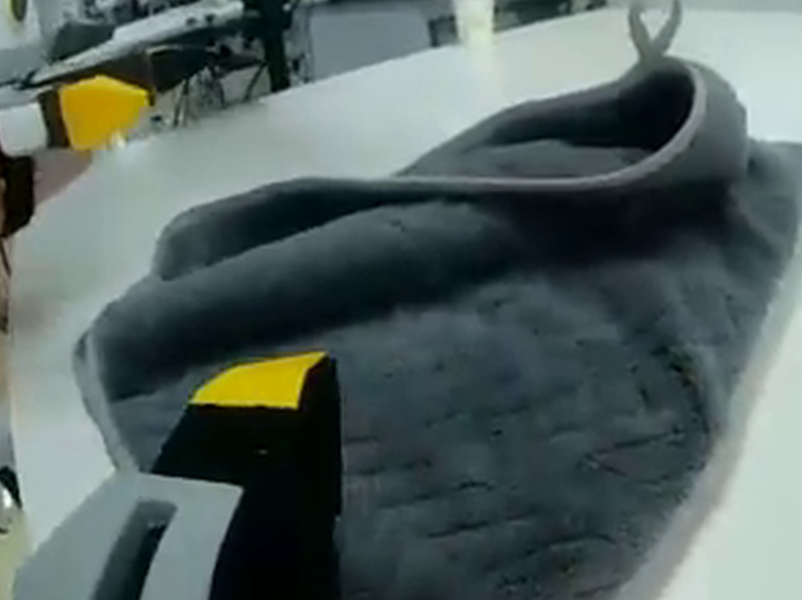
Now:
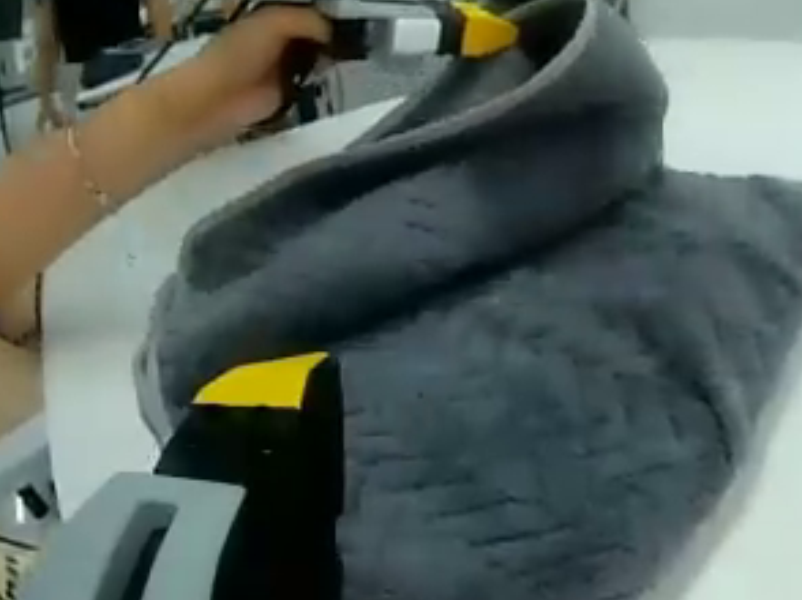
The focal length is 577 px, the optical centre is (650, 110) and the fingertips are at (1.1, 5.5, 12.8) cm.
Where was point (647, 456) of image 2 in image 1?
[619, 432]
